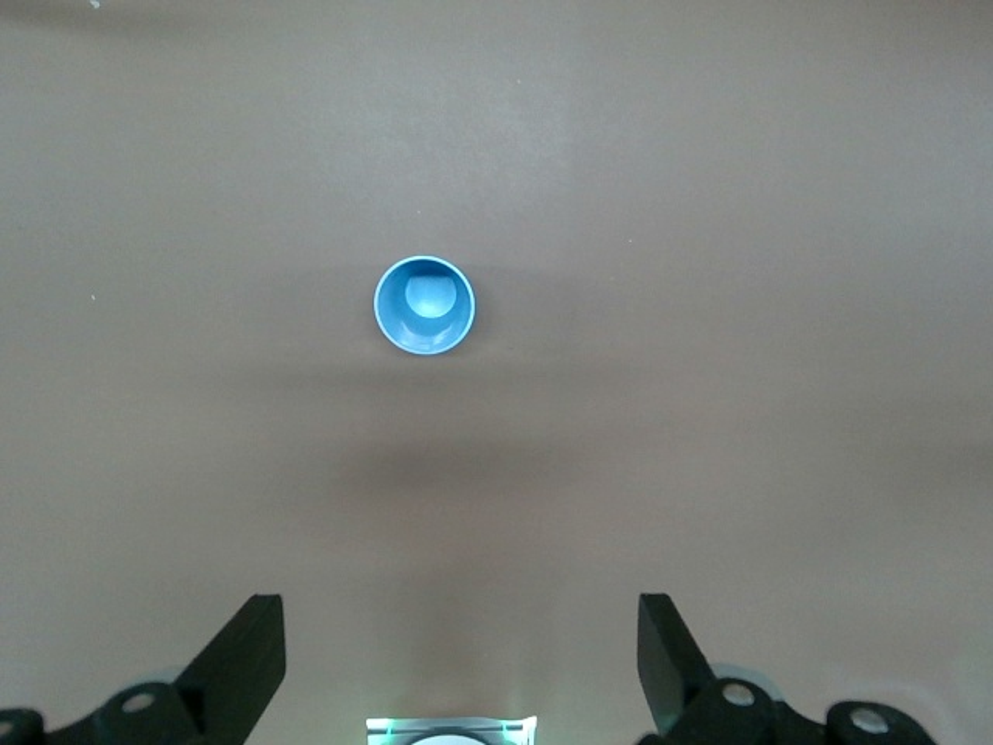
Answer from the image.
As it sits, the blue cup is 5.5 centimeters tall.
